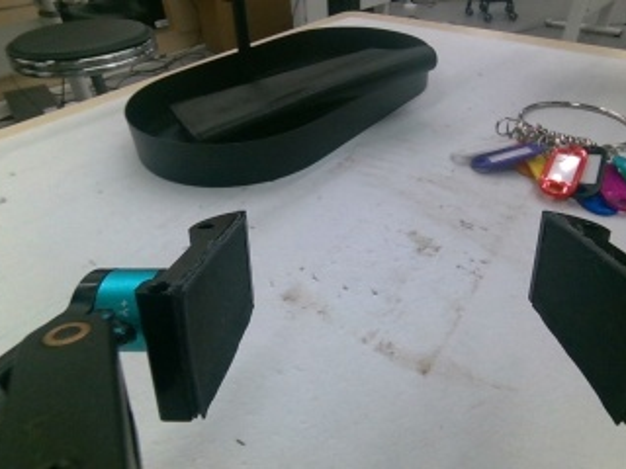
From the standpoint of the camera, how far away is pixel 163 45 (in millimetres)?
2611

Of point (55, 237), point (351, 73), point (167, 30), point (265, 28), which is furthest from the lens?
point (167, 30)

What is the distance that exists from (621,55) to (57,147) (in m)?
0.568

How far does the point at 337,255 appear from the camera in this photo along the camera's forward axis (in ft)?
0.729

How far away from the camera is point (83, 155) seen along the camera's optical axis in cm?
32.5

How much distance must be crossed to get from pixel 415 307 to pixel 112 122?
0.306 meters

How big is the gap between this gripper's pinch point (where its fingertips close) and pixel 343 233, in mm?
123

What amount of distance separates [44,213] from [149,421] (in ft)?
0.558

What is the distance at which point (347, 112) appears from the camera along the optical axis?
302mm

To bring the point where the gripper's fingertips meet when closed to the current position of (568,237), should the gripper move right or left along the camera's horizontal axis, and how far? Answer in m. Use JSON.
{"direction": "right", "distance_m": 0.035}

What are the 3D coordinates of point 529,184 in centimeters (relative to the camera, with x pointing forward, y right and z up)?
(26.0, 13.9, 3.2)

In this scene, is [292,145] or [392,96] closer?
[292,145]

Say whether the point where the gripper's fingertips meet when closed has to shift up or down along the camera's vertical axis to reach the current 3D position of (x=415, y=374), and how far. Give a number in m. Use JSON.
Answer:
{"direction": "down", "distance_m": 0.048}

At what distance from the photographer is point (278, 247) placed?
23.0 centimetres

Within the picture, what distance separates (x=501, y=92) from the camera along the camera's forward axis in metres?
0.376

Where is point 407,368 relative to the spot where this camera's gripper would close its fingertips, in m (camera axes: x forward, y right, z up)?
(0.055, 0.017, -0.046)

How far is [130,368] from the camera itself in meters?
0.179

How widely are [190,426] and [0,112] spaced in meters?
2.342

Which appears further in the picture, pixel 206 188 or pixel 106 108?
pixel 106 108

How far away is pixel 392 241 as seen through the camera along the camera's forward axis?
227 millimetres

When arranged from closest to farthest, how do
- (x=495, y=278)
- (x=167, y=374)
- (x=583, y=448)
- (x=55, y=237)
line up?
(x=167, y=374) < (x=583, y=448) < (x=495, y=278) < (x=55, y=237)

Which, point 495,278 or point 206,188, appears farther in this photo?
point 206,188

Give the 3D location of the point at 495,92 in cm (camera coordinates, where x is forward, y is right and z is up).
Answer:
(37.7, 16.9, 13.1)

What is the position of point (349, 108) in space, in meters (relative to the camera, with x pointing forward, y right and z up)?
(0.302, 0.026, 0.090)

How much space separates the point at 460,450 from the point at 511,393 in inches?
1.23

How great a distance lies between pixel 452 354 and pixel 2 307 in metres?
0.206

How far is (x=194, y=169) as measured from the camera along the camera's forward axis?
0.272 meters
